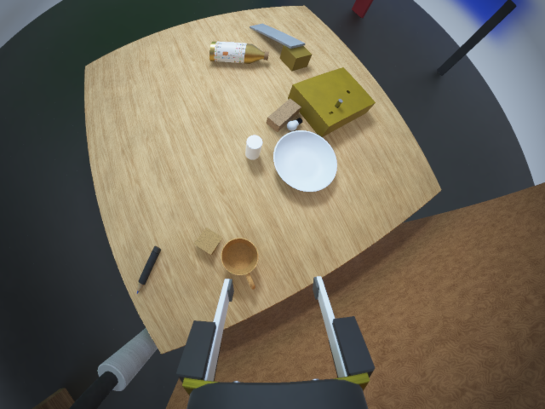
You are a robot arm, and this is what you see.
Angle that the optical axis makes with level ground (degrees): 75°
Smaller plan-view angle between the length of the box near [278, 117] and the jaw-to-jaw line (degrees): 48°
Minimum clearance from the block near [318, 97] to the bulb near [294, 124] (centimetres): 2.2 centimeters
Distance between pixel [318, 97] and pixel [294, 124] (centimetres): 10.7 centimeters
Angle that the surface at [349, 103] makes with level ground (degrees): 0°
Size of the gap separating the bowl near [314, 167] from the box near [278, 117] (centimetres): 3.0 centimeters
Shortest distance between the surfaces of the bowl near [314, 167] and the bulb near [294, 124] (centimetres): 2.3 centimeters
